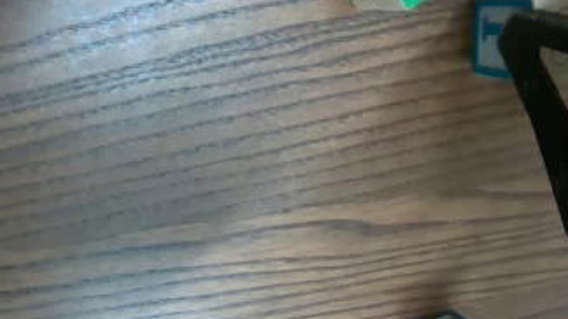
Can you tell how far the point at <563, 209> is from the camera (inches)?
7.3 inches
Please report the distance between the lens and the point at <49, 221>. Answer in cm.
18.1 centimetres
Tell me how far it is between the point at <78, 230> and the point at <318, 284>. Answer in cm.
9.8 centimetres
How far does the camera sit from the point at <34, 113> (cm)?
17.2 centimetres
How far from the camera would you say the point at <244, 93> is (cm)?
19.8 centimetres
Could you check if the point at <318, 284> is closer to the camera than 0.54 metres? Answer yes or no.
Yes
